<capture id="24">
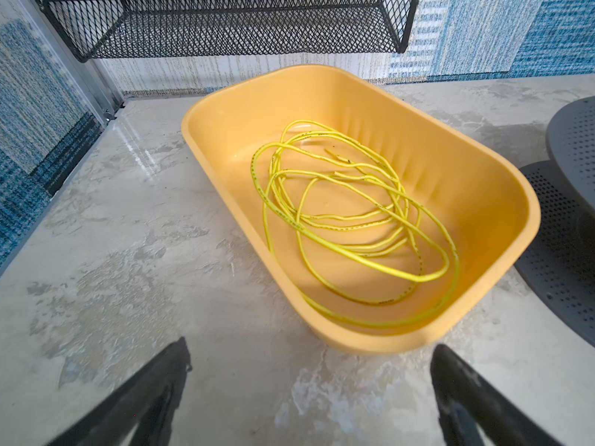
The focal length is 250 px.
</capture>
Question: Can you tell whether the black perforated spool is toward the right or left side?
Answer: right

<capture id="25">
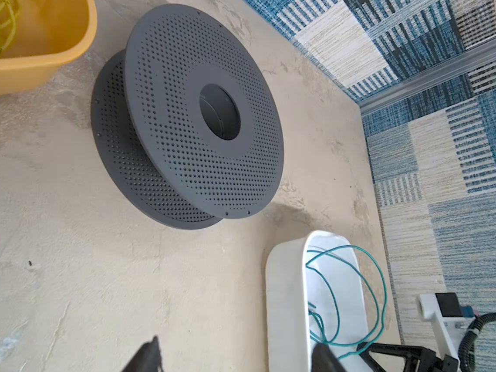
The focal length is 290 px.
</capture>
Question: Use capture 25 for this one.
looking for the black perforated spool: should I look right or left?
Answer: left

